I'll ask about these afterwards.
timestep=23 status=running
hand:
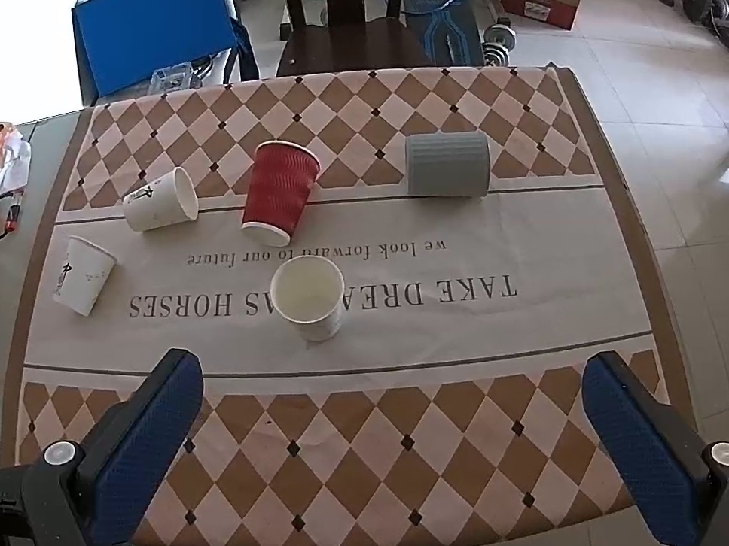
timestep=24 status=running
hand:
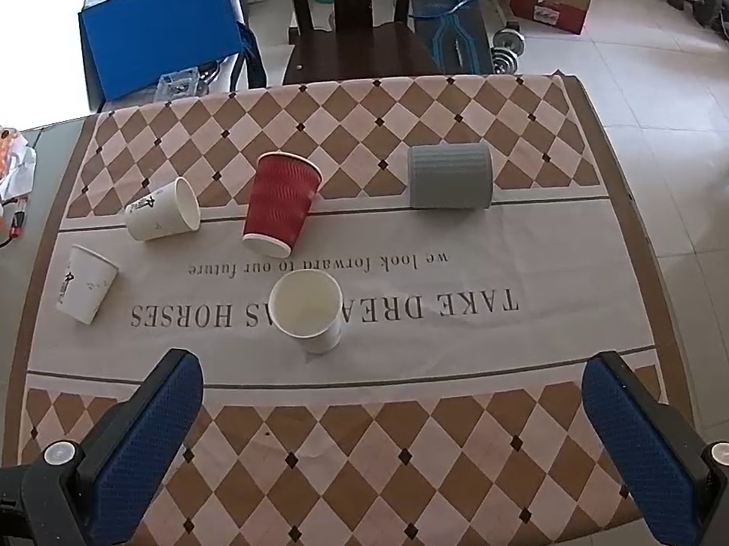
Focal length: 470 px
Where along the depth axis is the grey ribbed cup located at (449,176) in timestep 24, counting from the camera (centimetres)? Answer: roughly 55.9 cm
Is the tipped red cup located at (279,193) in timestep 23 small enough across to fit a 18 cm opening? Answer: yes
